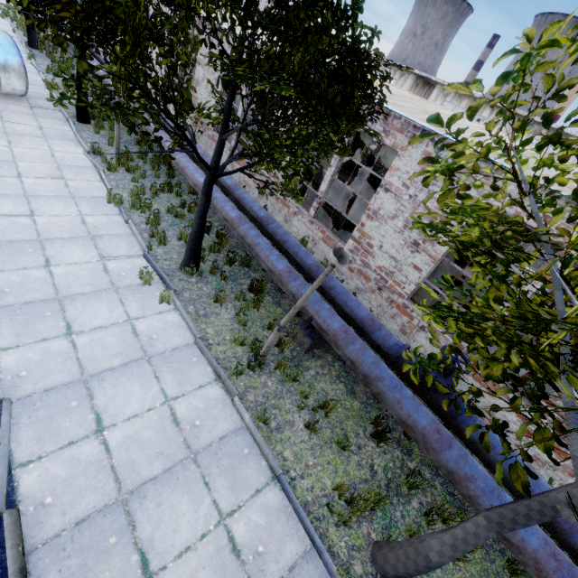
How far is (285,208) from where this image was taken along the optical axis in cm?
1128

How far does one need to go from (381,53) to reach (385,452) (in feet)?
22.6

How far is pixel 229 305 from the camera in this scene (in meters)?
7.31

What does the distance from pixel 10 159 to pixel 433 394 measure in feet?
42.5

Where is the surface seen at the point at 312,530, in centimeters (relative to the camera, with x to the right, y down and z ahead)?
(35, 358, 428)

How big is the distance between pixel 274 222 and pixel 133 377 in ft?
18.3

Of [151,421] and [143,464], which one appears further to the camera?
[151,421]

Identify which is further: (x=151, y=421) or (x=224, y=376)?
(x=224, y=376)

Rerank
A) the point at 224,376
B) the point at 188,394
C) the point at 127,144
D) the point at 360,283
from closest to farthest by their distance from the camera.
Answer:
the point at 188,394 < the point at 224,376 < the point at 360,283 < the point at 127,144

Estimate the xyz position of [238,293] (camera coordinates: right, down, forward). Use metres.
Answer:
(-1.28, 0.13, 7.40)

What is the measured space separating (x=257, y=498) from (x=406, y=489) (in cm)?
289

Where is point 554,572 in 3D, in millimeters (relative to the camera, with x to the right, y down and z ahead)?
(3703, 3942, 4023)

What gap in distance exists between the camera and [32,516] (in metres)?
3.50

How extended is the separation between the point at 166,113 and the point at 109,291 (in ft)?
12.6

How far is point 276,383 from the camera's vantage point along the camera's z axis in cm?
611

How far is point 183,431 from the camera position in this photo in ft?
15.7

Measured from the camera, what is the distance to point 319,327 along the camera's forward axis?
21.0ft

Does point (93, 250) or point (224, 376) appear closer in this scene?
point (224, 376)

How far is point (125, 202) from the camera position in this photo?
9.02m

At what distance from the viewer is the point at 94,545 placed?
351 cm

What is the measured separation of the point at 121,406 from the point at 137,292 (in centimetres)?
272

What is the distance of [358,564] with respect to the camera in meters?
4.29

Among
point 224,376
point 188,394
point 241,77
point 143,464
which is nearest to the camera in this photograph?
point 241,77
